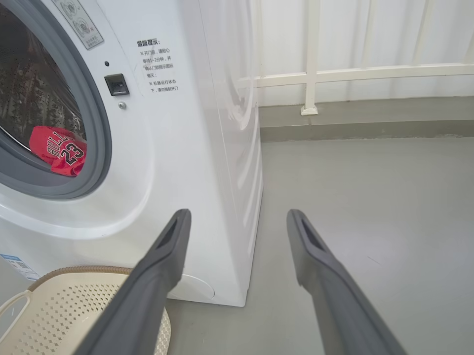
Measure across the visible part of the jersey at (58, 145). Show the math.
Real size ≈ 7.6 cm
Endpoints: (50, 169), (64, 129)
Apparent size = sqrt((64 - 50)^2 + (169 - 129)^2) = 42 px
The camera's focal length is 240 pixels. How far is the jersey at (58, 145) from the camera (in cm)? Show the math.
Distance = focal length * real size / apparent size = 240 * 7.6 / 42 = 43.4 cm
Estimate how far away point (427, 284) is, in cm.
49.1
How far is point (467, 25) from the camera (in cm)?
83.9
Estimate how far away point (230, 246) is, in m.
0.364
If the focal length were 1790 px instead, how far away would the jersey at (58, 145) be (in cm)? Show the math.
Distance = focal length * real size / apparent size = 1790 * 7.6 / 42 = 323.9 cm
